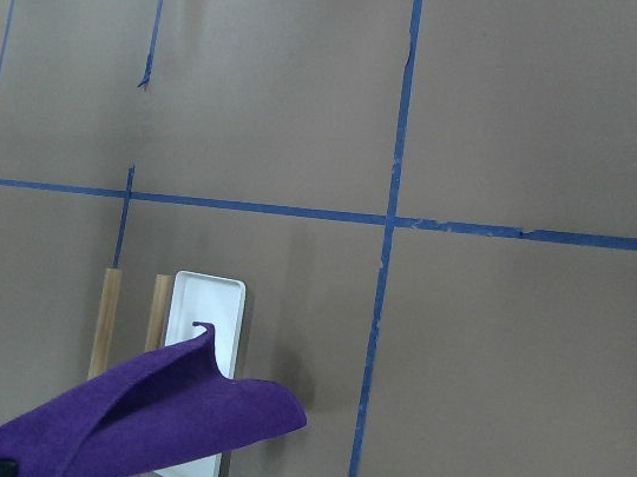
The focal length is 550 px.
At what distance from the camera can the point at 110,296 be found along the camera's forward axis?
56.2 centimetres

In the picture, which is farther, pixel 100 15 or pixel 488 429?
pixel 100 15

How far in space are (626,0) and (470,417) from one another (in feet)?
1.270

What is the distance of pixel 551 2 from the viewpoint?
1.593ft

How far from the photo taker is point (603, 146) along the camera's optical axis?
1.479 feet

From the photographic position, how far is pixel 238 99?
0.677m

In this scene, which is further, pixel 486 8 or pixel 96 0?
pixel 96 0

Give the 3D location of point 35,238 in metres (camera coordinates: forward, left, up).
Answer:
(0.873, 0.445, 0.000)

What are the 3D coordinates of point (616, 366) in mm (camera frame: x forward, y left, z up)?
(430, -237, -103)

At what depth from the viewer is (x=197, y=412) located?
0.473 metres

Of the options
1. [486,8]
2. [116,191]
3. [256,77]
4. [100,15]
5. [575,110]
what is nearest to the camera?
[575,110]

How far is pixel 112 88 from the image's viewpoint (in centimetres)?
81.4

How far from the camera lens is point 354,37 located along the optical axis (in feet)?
1.952

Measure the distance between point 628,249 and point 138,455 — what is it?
42.0 centimetres

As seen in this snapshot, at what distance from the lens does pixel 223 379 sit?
537 mm

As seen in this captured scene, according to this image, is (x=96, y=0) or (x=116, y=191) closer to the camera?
(x=116, y=191)

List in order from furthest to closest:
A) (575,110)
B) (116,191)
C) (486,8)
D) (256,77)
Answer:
(116,191) > (256,77) > (486,8) > (575,110)

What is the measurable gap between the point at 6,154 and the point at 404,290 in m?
0.770

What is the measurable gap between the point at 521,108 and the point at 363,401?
0.318m

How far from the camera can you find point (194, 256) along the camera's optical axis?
2.261 feet

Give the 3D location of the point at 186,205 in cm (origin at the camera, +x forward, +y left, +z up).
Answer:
(70.5, 16.9, 4.3)

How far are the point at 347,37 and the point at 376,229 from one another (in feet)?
0.726

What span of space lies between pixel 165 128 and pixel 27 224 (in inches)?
12.83
